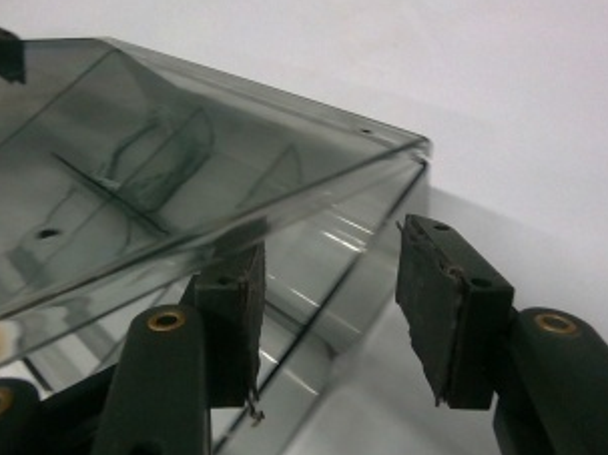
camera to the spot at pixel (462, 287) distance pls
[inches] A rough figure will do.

~3 inches

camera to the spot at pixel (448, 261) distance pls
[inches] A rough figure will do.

~3 inches

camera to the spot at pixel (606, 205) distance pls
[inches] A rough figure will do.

~6 inches

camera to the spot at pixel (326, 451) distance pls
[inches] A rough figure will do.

~5 inches

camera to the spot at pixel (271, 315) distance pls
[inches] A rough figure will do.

~7 inches

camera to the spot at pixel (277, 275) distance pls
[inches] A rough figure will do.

~7 inches

